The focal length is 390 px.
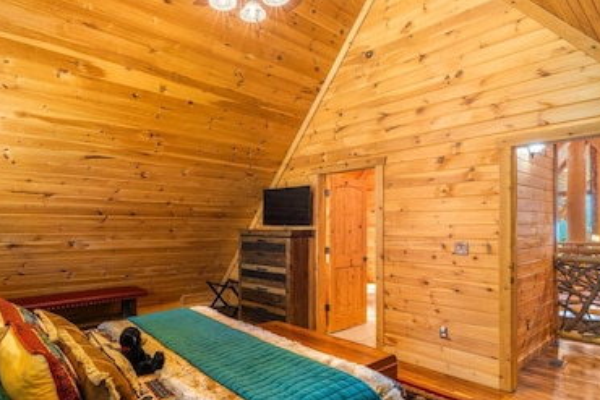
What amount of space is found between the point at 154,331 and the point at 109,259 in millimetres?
2408

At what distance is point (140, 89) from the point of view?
10.3 feet

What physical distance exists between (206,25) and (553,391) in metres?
3.97

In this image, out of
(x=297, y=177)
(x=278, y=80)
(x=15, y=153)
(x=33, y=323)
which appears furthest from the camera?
(x=297, y=177)

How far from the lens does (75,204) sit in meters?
3.60

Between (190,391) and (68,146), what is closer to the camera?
(190,391)

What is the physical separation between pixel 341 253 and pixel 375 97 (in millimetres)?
1932

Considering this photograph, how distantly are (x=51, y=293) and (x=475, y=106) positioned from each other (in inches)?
182

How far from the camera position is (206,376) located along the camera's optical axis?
1683 millimetres

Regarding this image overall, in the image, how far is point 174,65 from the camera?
315 centimetres

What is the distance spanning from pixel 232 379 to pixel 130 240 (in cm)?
317

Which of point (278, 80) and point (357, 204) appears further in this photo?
point (357, 204)

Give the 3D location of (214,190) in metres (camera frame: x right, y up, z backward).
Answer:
(-1.04, 0.10, -4.53)

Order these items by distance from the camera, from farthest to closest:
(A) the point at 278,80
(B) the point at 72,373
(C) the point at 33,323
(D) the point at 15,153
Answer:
(A) the point at 278,80, (D) the point at 15,153, (C) the point at 33,323, (B) the point at 72,373

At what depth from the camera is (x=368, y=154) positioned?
405 cm

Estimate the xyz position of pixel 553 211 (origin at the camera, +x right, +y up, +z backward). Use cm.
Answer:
(279, -16, -471)

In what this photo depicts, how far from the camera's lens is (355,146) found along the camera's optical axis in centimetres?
415

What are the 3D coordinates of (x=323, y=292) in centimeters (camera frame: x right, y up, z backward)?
(25, -111, -457)

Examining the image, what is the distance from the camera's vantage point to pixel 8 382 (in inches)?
39.9

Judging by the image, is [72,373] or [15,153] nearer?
[72,373]

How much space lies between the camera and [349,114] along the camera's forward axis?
4.22 meters

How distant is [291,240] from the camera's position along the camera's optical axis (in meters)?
4.34

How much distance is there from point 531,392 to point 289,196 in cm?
292
